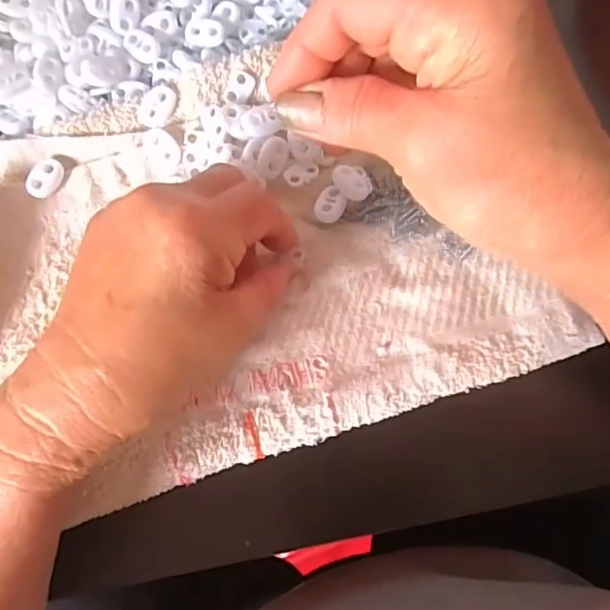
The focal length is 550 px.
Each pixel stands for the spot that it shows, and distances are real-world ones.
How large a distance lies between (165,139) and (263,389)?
0.14m

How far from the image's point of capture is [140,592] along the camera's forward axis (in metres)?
0.41

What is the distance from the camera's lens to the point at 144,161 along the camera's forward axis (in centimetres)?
29.1

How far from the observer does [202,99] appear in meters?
0.29

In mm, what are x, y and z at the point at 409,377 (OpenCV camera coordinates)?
(48, 34, 255)

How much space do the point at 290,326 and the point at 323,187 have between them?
0.08 m

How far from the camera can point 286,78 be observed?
0.649 ft

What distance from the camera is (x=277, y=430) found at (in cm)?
24.7

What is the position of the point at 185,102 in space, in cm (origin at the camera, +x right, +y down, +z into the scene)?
(-6.4, -10.8, 29.5)

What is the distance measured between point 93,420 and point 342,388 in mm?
110

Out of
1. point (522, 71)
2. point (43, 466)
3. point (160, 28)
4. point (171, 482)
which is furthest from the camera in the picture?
point (160, 28)

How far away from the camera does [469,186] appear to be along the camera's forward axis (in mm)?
163

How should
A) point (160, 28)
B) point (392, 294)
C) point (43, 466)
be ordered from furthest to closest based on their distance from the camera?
point (160, 28), point (392, 294), point (43, 466)

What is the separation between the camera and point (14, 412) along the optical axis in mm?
189

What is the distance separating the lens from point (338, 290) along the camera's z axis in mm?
275

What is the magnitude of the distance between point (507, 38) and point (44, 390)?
0.18 m

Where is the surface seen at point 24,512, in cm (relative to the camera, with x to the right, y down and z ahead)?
(-9.5, 7.1, 18.8)

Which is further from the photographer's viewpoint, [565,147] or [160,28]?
[160,28]

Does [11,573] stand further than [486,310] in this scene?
No

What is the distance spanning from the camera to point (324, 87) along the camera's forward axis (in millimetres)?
194

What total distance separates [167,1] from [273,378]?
22.9 cm

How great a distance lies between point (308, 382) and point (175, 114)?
0.16 m

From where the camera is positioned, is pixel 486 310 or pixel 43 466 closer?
pixel 43 466
